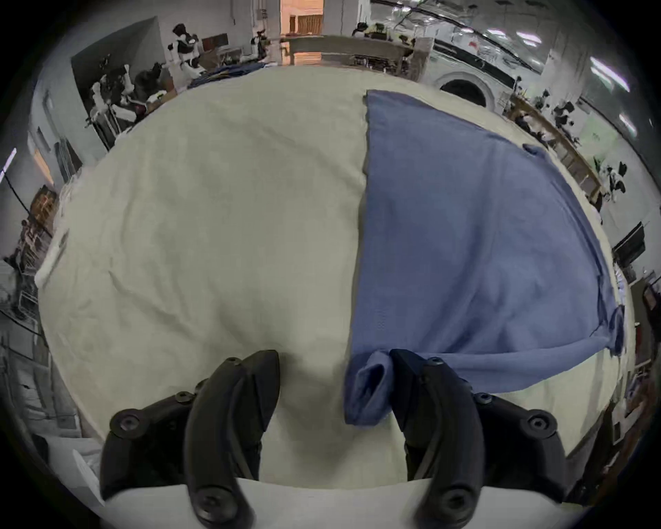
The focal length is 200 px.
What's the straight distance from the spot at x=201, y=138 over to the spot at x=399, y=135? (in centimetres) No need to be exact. Looks like 28 cm.
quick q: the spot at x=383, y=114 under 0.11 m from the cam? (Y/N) N
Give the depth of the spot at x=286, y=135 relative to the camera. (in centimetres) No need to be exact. Somewhere near 19 cm.
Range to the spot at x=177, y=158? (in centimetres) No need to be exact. 18 cm.
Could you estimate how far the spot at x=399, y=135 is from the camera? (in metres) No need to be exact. It's roughly 0.22 m from the lens.
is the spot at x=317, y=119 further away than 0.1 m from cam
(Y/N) Y
